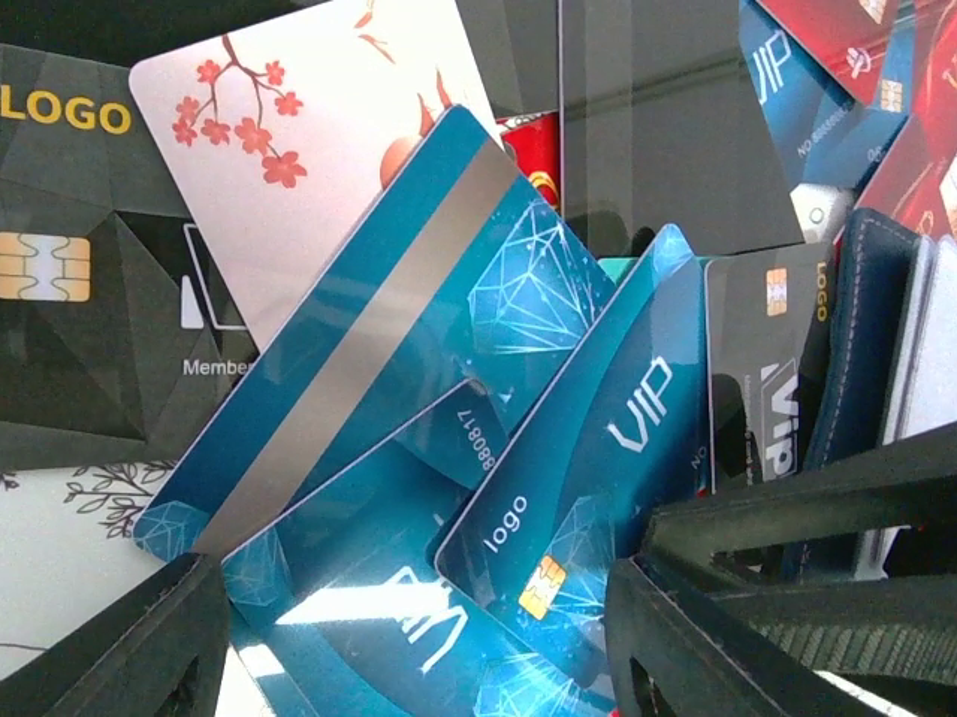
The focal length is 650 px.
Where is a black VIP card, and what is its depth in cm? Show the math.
Position in the image: (102, 347)
Opposite edges: (100, 65), (104, 462)
Size in pixels = √((104 - 100)² + (462 - 65)²) = 397 px
Real size ≈ 5.4 cm
Distance = focal length × real size / size in pixels = 650 × 5.4 / 397 = 8.8 cm
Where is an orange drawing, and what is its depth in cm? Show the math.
Position in the image: (283, 171)
Opposite edges: (239, 145), (277, 60)
Size in pixels = √((277 - 239)² + (145 - 60)²) = 93 px
Real size ≈ 1.4 cm
Distance = focal length × real size / size in pixels = 650 × 1.4 / 93 = 9.8 cm
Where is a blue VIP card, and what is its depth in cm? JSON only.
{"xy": [603, 459], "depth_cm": 13.1}
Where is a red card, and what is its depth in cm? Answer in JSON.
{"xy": [841, 29], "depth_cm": 16.9}
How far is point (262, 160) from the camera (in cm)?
9.6
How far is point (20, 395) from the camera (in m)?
0.084
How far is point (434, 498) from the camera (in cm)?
11.2
